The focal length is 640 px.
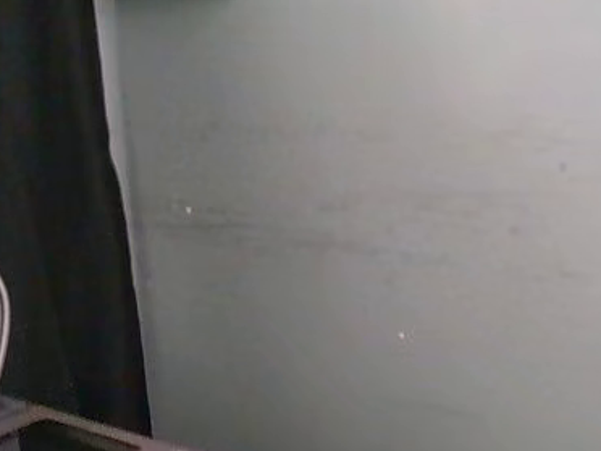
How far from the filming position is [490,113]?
66.1 centimetres

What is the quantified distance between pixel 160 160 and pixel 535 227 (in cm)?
51.1

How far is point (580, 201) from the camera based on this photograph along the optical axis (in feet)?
2.04

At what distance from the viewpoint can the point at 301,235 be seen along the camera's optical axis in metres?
0.80

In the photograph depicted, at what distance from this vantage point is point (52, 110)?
86.6 cm

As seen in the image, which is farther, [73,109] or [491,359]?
[73,109]

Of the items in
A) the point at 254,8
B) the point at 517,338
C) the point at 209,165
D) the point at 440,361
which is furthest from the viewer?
the point at 209,165

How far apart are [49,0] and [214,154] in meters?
0.28

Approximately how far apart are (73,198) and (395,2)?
490 mm

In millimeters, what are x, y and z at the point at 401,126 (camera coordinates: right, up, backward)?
(113, 109, -713)

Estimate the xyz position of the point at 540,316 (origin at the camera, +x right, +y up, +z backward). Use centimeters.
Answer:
(25.8, -9.7, -65.7)

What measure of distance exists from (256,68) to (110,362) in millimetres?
457

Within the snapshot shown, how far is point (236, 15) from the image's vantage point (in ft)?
2.64

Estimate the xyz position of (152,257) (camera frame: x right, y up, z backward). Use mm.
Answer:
(-210, -48, -936)

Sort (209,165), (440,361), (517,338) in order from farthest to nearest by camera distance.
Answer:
(209,165) → (440,361) → (517,338)

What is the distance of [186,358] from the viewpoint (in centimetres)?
93.0

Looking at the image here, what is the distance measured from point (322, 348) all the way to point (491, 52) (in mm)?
405

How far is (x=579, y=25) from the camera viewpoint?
0.61m

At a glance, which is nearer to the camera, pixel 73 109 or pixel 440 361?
pixel 440 361

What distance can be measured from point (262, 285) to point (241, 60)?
282mm

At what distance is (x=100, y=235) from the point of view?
89.7 cm

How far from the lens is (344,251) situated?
0.77 meters

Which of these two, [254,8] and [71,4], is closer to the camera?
[254,8]
